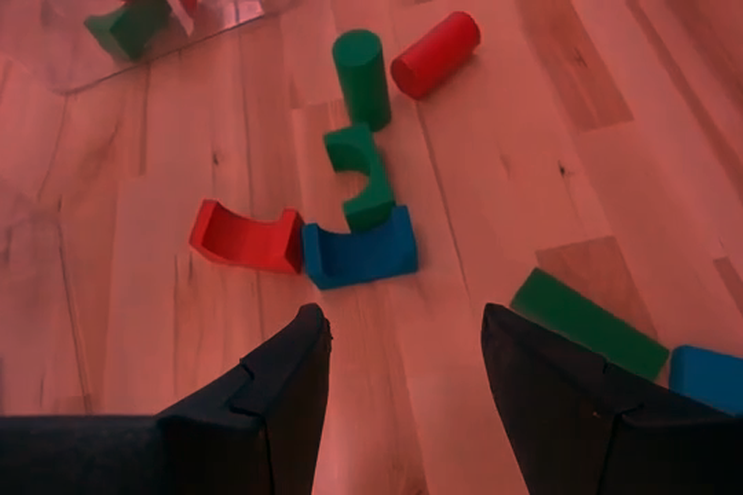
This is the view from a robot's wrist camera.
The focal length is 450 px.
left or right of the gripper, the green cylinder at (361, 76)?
Left
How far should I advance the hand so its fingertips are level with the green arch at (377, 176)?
16.1 centimeters
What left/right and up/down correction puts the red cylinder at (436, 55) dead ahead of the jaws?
3.7 centimeters to the right, then 7.8 centimeters up
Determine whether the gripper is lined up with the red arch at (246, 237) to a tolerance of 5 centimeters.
Nope
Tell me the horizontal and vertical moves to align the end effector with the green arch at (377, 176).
0.3 centimeters to the left, then 0.8 centimeters up
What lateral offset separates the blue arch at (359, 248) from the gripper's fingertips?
1.4 centimeters to the left
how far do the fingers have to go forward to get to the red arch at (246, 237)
16.5 centimeters
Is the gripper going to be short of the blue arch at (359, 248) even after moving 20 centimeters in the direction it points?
Nope
